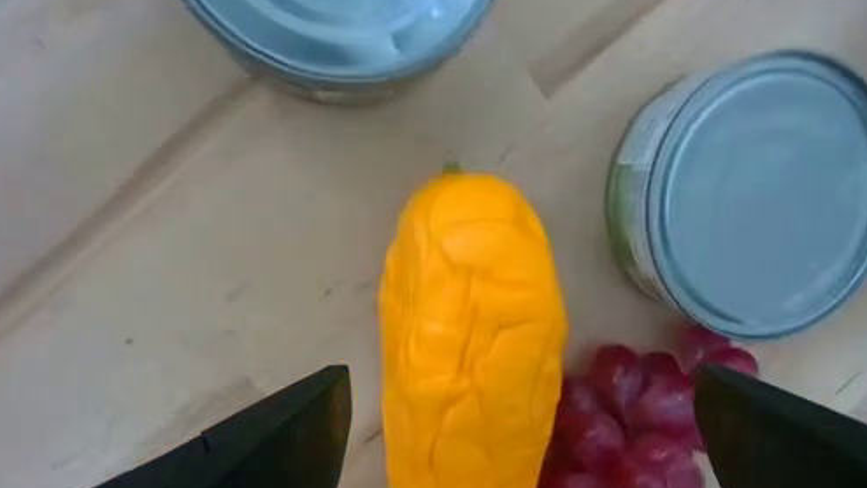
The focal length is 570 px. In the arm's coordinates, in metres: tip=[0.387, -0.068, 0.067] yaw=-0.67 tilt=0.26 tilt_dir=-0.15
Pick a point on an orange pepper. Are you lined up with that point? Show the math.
Orange pepper: at (471, 387)
Where the gripper would land: (488, 337)
Offset right in the picture ≈ -0.004 m
Offset up in the picture ≈ -0.012 m
Picture right, in the arm's axes = (cos(yaw), sin(yaw)) = (cos(-0.67), sin(-0.67)) = (0.784, -0.621)
Picture up, in the arm's axes = (-sin(yaw), cos(yaw)) = (0.621, 0.784)
Move = offset right × picture right + offset up × picture up = -0.004 × (0.784, -0.621) + (-0.012) × (0.621, 0.784) = (-0.011, -0.007) m
New position = tip + move = (0.387, -0.068) + (-0.011, -0.007) = (0.376, -0.075) m
Length of the move = √((-0.011)² + (-0.007)²) = 0.013 m
Lined up (within 0.02 m)? 0.013 < 0.02, so yes
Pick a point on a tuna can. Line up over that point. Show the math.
Tuna can: at (762, 193)
Where the gripper would land: (488, 337)
Offset right in the picture ≈ 0.089 m
Offset up in the picture ≈ 0.033 m
Picture right, in the arm's axes = (cos(yaw), sin(yaw)) = (cos(-0.67), sin(-0.67)) = (0.784, -0.621)
Picture up, in the arm's axes = (-sin(yaw), cos(yaw)) = (0.621, 0.784)
Move = offset right × picture right + offset up × picture up = 0.089 × (0.784, -0.621) + 0.033 × (0.621, 0.784) = (0.090, -0.029) m
New position = tip + move = (0.387, -0.068) + (0.090, -0.029) = (0.477, -0.097) m
Length of the move = √(0.090² + (-0.029)²) = 0.095 m
Lined up before the move (within 0.02 m)? 0.095 ≥ 0.02, so no
